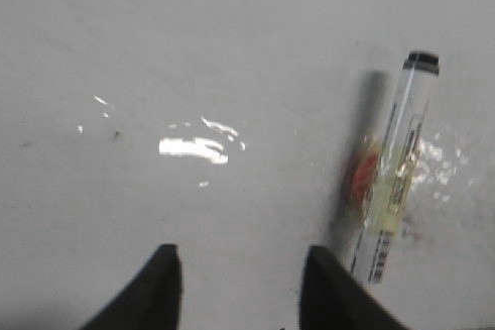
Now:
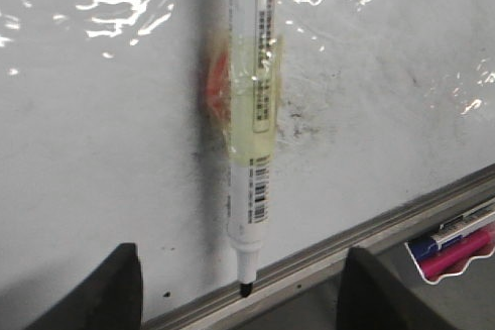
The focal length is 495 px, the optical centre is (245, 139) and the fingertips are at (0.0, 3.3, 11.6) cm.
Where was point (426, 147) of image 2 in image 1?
out of view
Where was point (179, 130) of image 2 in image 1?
[325, 201]
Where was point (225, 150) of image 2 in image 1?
[358, 223]
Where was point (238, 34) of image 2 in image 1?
[391, 142]
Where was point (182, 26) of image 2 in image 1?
[346, 132]
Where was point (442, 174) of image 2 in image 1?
out of view
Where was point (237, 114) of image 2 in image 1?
[378, 195]
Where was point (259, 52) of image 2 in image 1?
[404, 157]
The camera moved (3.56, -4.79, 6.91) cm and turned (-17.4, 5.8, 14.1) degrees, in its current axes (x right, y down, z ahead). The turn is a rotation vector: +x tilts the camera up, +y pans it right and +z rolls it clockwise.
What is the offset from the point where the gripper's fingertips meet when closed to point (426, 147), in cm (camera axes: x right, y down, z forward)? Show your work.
In image 1: out of view, so can't triangulate
Depth ≈ 25.5 cm
Right of the camera = (x - centre x) × depth / focal length = (426 - 245) × 25.5 / 495 = 9.3 cm
Down from the camera = (y - centre y) × depth / focal length = (147 - 139) × 25.5 / 495 = 0.4 cm
Offset = (right, down, depth) - fingertips = (9.3, 0.4, 25.5) - (0.0, 3.3, 11.6) = (9.3, -2.9, 13.9) cm
Is that point where the fingertips would close? no
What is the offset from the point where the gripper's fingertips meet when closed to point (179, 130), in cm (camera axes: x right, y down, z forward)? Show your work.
In image 1: (325, 201)
Lens distortion: small
Corrected for the turn = (325, 201) rotated by (17.4, -5.8, -14.1) degrees = (269, 36)
Parallax in y = 36 - 130 = -94 px
Pixels from centre = 36 - 139 = -103 px
Depth = (focal length × move down - pixels from centre × move ahead) / parallax = (495 × (-4.79) - (-103) × 6.91) / (-94) = (-2371.05 - (-711.73)) / (-94) = -1659.32 / (-94) = 17.7 cm
Right of the camera = (x - centre x) × depth / focal length = (179 - 245) × 17.7 / 495 = -2.4 cm
Down from the camera = (y - centre y) × depth / focal length = (130 - 139) × 17.7 / 495 = -0.3 cm
Offset = (right, down, depth) - fingertips = (-2.4, -0.3, 17.7) - (0.0, 3.3, 11.6) = (-2.4, -3.6, 6.1) cm
Is that point where the fingertips would close? no
